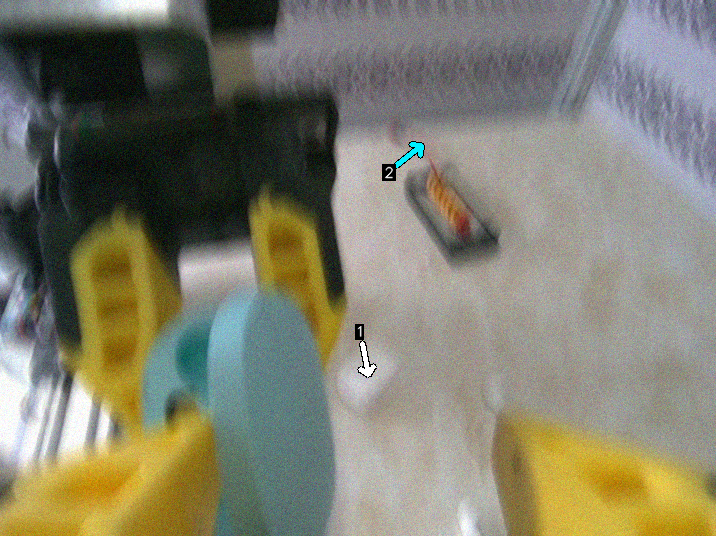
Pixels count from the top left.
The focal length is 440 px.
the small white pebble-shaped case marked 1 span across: 2 inches
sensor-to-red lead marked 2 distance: 27 inches
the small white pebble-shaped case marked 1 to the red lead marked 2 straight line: 17 inches
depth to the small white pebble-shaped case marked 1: 16 inches
